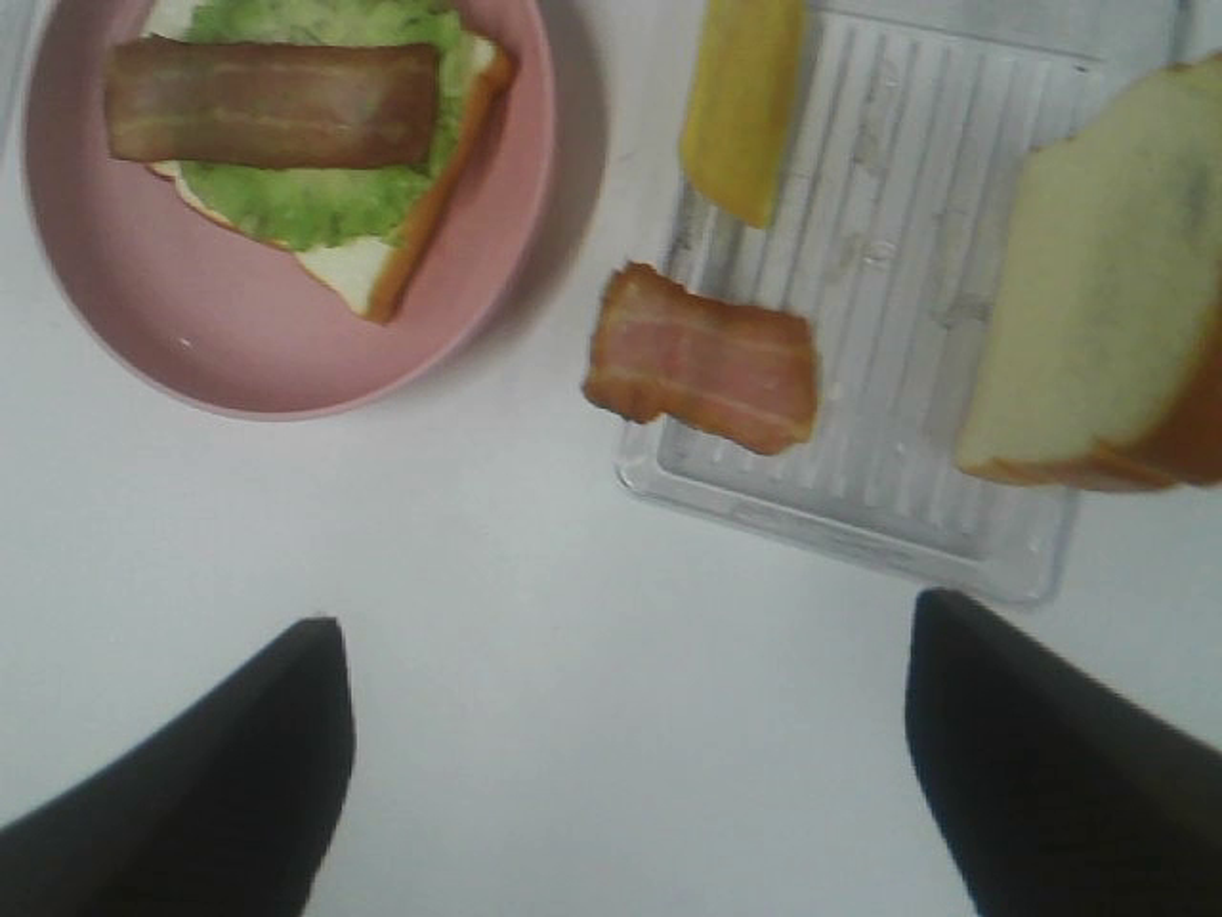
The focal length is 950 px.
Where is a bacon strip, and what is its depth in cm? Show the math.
Location: (715, 363)
Edges: (692, 425), (723, 301)
Apparent size = √((723 - 692)² + (425 - 301)²) = 128 px
Real size ≈ 4.5 cm
Depth = focal length × real size / apparent size = 950 × 4.5 / 128 = 33.4 cm
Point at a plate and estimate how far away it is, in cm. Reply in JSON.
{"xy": [210, 314], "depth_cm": 37.1}
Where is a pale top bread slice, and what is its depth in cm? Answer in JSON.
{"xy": [1096, 392], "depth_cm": 22.3}
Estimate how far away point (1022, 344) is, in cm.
27.8
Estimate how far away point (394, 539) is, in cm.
36.0
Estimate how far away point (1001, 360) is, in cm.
29.3
